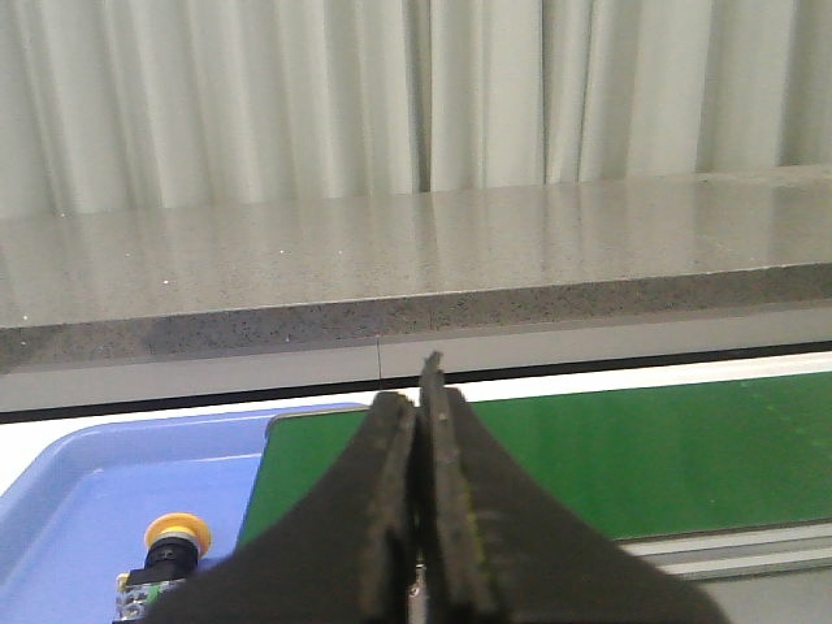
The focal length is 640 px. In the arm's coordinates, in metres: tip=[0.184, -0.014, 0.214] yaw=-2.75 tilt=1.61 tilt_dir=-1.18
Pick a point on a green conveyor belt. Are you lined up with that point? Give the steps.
Green conveyor belt: at (623, 455)
Going straight down, the gripper lands: below the picture
Gap right in the picture ≈ 0.115 m
Gap up in the picture ≈ 0.220 m
Picture right, in the arm's axes = (cos(yaw), sin(yaw)) = (cos(-2.75), sin(-2.75)) = (-0.924, -0.382)
Picture up, in the arm's axes = (-sin(yaw), cos(yaw)) = (0.382, -0.924)
Move = gap right × picture right + gap up × picture up = 0.115 × (-0.924, -0.382) + 0.220 × (0.382, -0.924) = (-0.022, -0.247) m
Target = tip + move = (0.184, -0.014) + (-0.022, -0.247) = (0.162, -0.261) m
Distance to move = √((-0.022)² + (-0.247)²) = 0.248 m
Lined up (within 0.02 m)? 0.248 ≥ 0.02, so no
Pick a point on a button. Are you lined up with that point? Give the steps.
Button: at (173, 547)
Going straight down, the gripper lands: below the picture
Gap right in the picture ≈ -0.147 m
Gap up in the picture ≈ 0.210 m
Picture right, in the arm's axes = (cos(yaw), sin(yaw)) = (cos(-2.75), sin(-2.75)) = (-0.924, -0.382)
Picture up, in the arm's axes = (-sin(yaw), cos(yaw)) = (0.382, -0.924)
Move = gap right × picture right + gap up × picture up = -0.147 × (-0.924, -0.382) + 0.210 × (0.382, -0.924) = (0.216, -0.138) m
Target = tip + move = (0.184, -0.014) + (0.216, -0.138) = (0.400, -0.152) m
Distance to move = √(0.216² + (-0.138)²) = 0.256 m
Lined up (within 0.02 m)? 0.256 ≥ 0.02, so no
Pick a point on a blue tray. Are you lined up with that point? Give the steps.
Blue tray: at (79, 507)
Going straight down, the gripper lands: below the picture
Gap right in the picture ≈ -0.249 m
Gap up in the picture ≈ 0.295 m
Picture right, in the arm's axes = (cos(yaw), sin(yaw)) = (cos(-2.75), sin(-2.75)) = (-0.924, -0.382)
Picture up, in the arm's axes = (-sin(yaw), cos(yaw)) = (0.382, -0.924)
Move = gap right × picture right + gap up × picture up = -0.249 × (-0.924, -0.382) + 0.295 × (0.382, -0.924) = (0.343, -0.177) m
Target = tip + move = (0.184, -0.014) + (0.343, -0.177) = (0.527, -0.191) m
Distance to move = √(0.343² + (-0.177)²) = 0.386 m
Lined up (within 0.02 m)? 0.386 ≥ 0.02, so no
